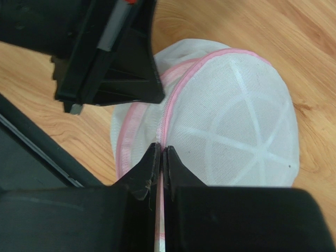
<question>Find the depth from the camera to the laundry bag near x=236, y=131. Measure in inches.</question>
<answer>7.3</answer>
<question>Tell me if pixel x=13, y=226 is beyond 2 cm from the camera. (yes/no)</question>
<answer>yes</answer>
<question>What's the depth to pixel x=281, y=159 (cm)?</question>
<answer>20.9</answer>
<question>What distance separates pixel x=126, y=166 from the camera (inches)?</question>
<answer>8.1</answer>
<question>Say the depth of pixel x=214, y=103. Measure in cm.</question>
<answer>17.6</answer>
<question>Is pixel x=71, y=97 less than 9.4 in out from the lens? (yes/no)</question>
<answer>yes</answer>
